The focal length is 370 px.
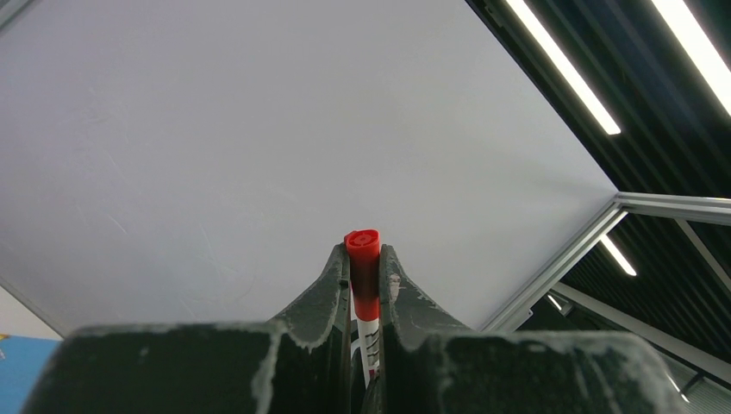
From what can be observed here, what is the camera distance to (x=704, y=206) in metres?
0.588

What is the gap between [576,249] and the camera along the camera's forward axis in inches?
30.19

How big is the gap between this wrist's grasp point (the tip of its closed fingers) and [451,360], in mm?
113

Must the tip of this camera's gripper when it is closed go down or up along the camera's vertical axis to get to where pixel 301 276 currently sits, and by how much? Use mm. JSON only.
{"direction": "down", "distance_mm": 113}

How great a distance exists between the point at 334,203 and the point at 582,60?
7.056 feet

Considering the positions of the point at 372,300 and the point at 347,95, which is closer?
the point at 372,300

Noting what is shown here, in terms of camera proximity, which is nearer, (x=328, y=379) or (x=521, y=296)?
(x=328, y=379)

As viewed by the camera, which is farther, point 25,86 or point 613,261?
point 613,261

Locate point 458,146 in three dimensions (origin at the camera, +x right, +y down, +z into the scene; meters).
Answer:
(0.171, -0.122, 0.734)

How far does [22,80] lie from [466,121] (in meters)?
0.795

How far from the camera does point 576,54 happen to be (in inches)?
86.41

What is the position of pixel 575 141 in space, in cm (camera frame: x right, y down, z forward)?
(41.9, -13.8, 76.2)

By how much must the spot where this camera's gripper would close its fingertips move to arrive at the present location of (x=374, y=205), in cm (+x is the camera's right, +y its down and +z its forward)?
(0.8, -2.4, 57.7)

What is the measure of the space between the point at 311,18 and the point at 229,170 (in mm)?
318

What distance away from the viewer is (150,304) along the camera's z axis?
0.694m

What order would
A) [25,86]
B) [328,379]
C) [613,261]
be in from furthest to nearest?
[613,261] → [25,86] → [328,379]

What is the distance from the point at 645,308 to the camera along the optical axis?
3.914m

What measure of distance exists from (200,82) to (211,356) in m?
0.744

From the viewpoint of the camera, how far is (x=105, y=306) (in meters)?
0.684

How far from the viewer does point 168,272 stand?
693 mm

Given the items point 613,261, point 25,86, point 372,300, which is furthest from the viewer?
point 613,261

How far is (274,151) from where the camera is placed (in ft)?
2.282

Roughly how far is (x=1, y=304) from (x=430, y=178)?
2.416 ft

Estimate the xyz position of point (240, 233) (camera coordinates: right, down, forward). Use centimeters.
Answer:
(-24.6, 4.7, 70.2)

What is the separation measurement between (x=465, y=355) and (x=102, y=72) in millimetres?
823

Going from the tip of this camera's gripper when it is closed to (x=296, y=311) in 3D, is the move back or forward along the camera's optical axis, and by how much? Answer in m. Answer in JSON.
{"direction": "back", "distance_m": 0.065}

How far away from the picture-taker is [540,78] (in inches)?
102.43
